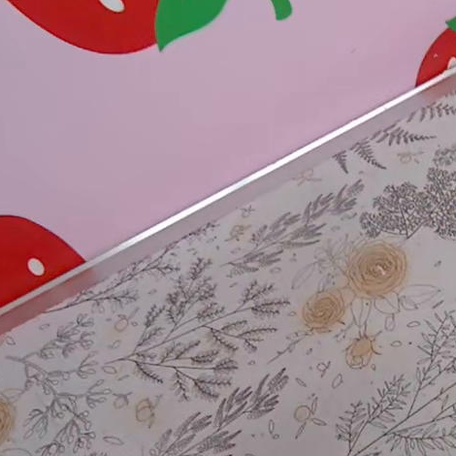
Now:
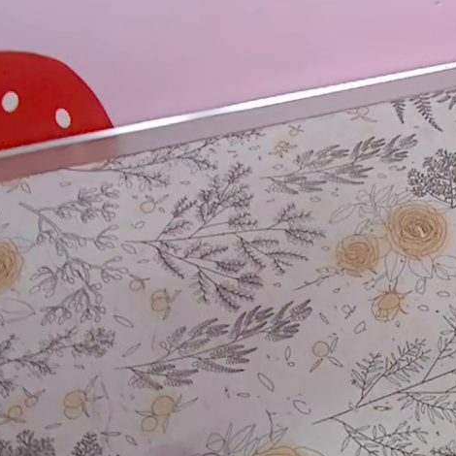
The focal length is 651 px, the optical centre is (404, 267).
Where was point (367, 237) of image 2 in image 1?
[330, 291]
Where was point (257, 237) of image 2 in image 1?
[226, 322]
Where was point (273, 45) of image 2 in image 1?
[208, 139]
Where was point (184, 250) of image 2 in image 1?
[160, 356]
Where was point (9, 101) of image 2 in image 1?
out of view
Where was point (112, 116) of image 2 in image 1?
[80, 252]
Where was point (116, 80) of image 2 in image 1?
[73, 217]
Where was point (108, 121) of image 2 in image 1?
[78, 257]
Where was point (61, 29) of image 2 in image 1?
[8, 186]
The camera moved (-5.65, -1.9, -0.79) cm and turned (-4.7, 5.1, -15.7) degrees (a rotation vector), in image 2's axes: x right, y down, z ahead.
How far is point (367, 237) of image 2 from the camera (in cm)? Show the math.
In image 1: (330, 291)
Lens distortion: small
With the camera's turn undone = (330, 291) rotated by (4.7, -5.1, 15.7) degrees = (275, 209)
Parallax in x = 275 - 367 = -92 px
Pixels from centre = 275 - 404 = -129 px
Depth = (focal length × move right - pixels from centre × move ahead) / parallax = (651 × (-5.65) - (-129) × (-0.79)) / (-92) = (-3678.15 - 101.91) / (-92) = -3780.06 / (-92) = 41.1 cm
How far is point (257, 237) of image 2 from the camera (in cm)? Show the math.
In image 1: (226, 322)
Lens distortion: small
With the camera's turn undone = (226, 322) rotated by (4.7, -5.1, 15.7) degrees = (162, 210)
Parallax in x = 162 - 257 = -95 px
Pixels from centre = 162 - 404 = -242 px
Depth = (focal length × move right - pixels from centre × move ahead) / parallax = (651 × (-5.65) - (-242) × (-0.79)) / (-95) = (-3678.15 - 191.18) / (-95) = -3869.33 / (-95) = 40.7 cm
